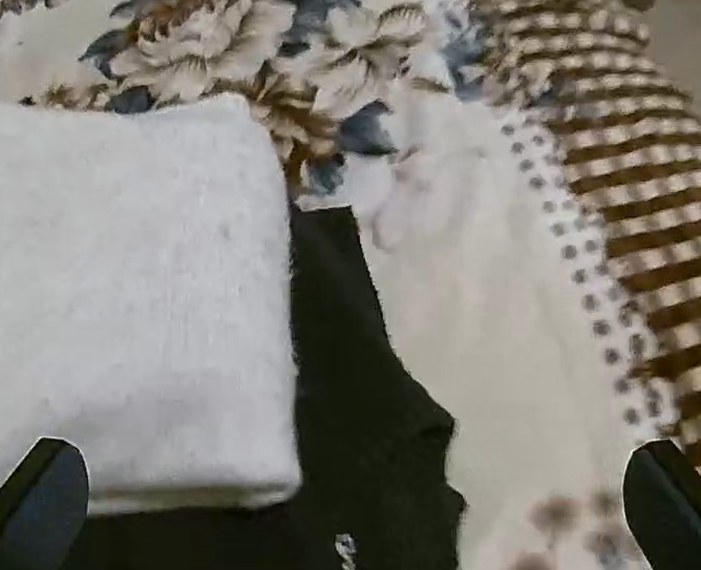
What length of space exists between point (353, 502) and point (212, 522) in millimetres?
87

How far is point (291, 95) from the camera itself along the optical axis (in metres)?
0.605

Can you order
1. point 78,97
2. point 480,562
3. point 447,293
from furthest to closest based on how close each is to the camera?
point 78,97
point 447,293
point 480,562

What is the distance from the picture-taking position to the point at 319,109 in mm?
592

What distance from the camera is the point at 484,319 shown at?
1.553ft

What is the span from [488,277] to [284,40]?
0.350 m

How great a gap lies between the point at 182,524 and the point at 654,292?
38.9 cm

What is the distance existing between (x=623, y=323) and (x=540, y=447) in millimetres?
122

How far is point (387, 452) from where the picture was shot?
1.261 ft

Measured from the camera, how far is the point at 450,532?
0.384m

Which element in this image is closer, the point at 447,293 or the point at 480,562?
the point at 480,562

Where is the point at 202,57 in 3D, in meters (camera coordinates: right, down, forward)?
(-0.159, -0.241, 0.648)

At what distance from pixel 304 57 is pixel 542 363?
391 mm

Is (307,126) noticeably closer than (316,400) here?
No

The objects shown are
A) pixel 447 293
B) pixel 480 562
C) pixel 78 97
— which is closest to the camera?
pixel 480 562

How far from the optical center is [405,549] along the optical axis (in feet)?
1.233

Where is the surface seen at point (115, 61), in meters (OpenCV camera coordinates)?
(-0.261, -0.246, 0.654)

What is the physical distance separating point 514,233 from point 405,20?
0.996 feet

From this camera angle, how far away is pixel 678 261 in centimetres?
49.3

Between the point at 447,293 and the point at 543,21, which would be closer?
the point at 447,293

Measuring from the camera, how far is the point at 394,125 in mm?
578

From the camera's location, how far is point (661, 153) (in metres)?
0.559

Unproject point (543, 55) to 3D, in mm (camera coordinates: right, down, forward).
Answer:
(205, -244, 638)
